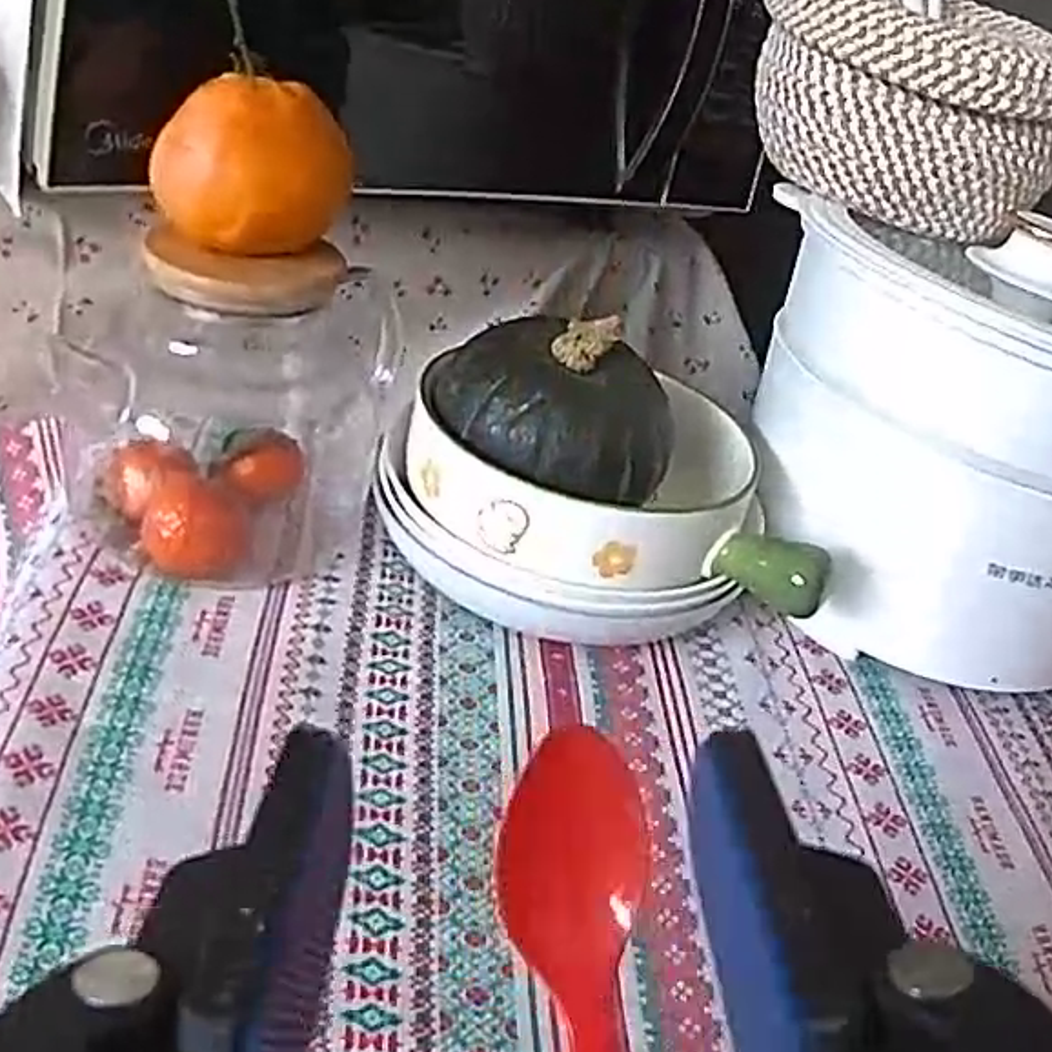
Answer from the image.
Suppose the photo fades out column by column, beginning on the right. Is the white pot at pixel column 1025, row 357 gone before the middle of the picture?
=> Yes
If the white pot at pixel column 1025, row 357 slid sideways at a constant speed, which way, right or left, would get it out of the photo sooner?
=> Right
